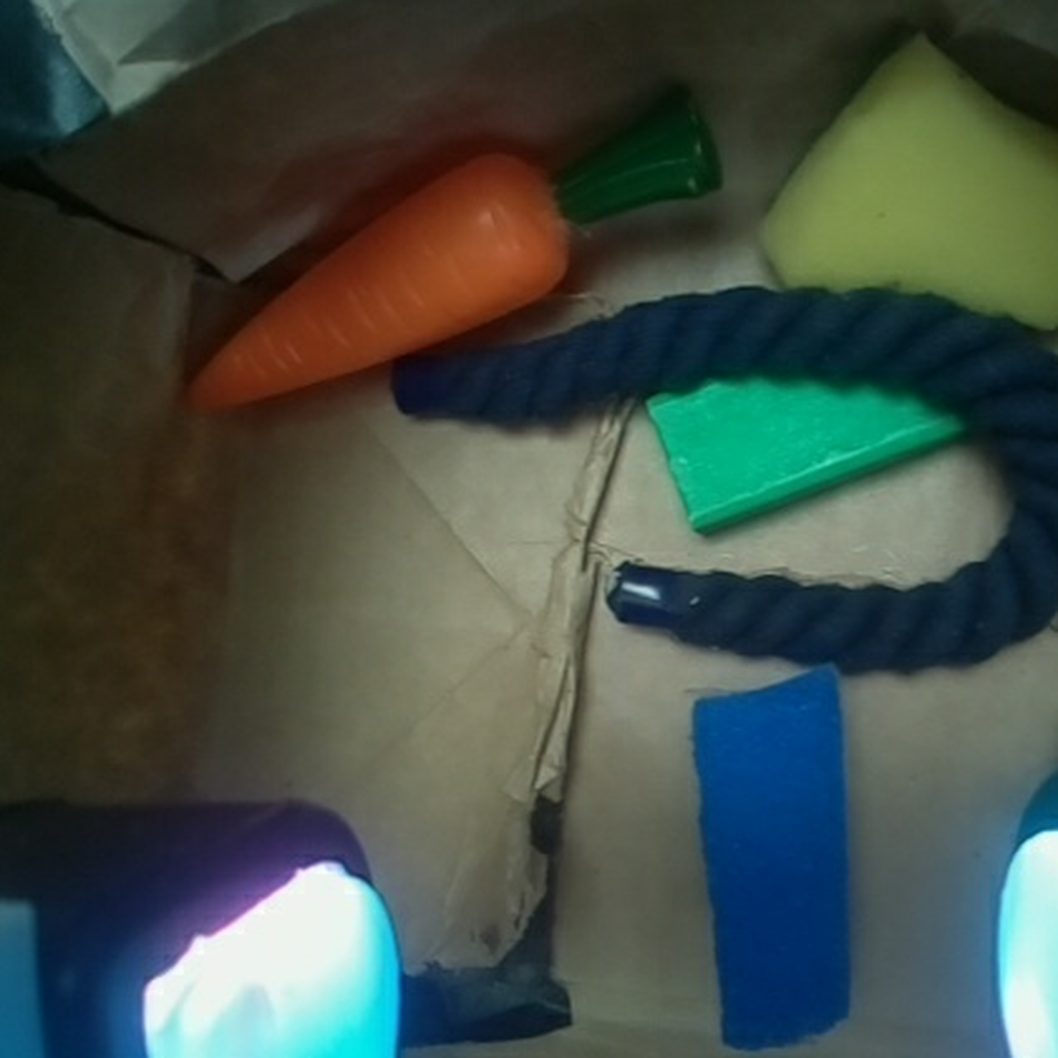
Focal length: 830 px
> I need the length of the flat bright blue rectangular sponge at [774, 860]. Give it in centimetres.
6.9
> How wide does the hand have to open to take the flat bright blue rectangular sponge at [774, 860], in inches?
1.1
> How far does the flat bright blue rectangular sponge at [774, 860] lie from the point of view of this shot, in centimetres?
15.7
